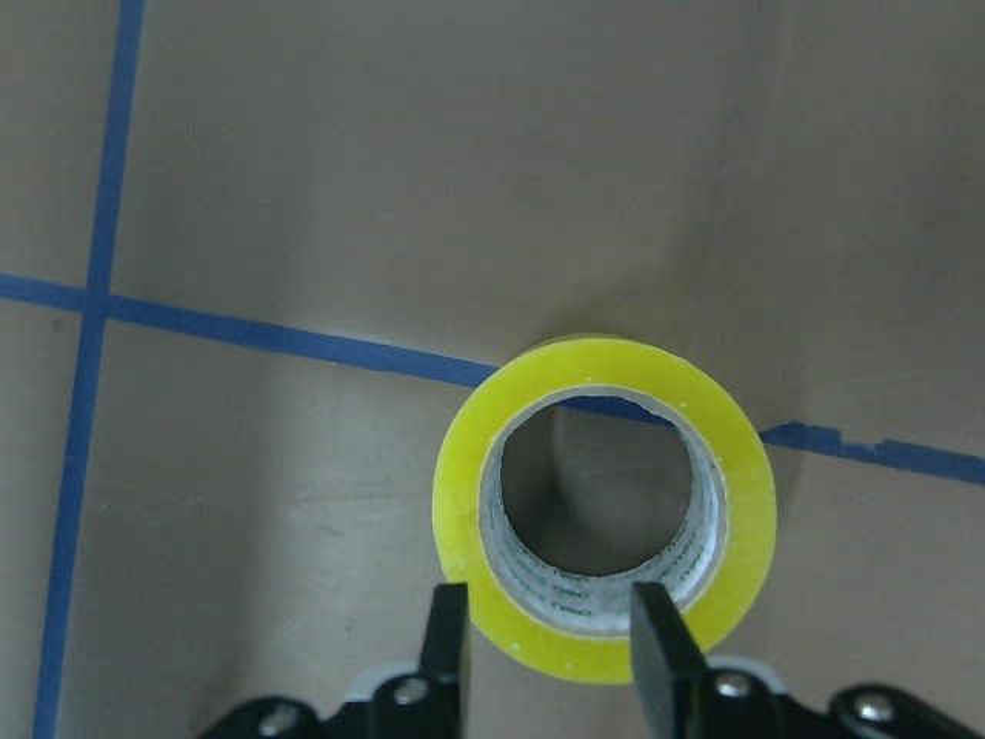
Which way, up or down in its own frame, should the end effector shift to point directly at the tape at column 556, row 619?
Down
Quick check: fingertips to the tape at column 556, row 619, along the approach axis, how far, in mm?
72 mm
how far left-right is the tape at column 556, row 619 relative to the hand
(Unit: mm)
Right by 7 mm
